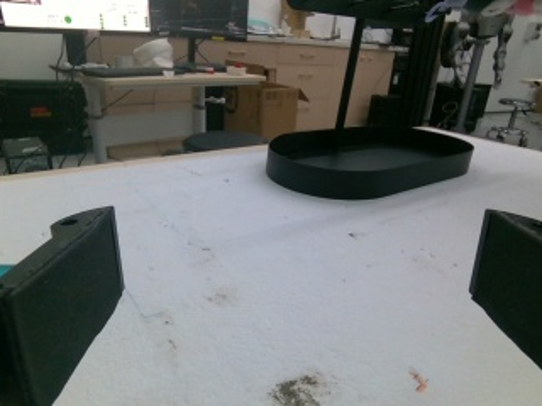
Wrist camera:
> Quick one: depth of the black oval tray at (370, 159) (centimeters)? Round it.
49 cm
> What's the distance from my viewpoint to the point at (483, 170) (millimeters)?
490 mm
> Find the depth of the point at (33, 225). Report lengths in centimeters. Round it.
27 cm
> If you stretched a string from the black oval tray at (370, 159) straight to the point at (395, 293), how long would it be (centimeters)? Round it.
30 cm
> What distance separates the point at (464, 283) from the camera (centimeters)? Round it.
24 cm
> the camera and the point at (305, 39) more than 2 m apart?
Yes
